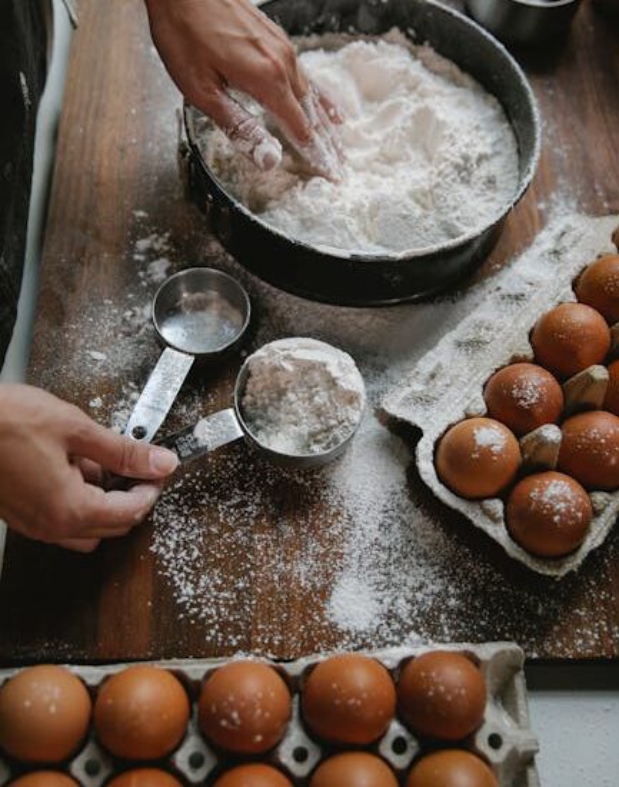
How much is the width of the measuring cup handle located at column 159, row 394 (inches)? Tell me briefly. Best guess: 0.7 inches.
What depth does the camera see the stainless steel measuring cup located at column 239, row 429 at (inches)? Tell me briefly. Somewhere near 26.8 inches.
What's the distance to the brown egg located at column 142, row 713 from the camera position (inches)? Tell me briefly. Approximately 22.7 inches.
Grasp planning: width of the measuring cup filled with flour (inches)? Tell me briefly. Roughly 2.7 inches.
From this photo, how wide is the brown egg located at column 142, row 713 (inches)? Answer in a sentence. I'd put it at 1.7 inches.
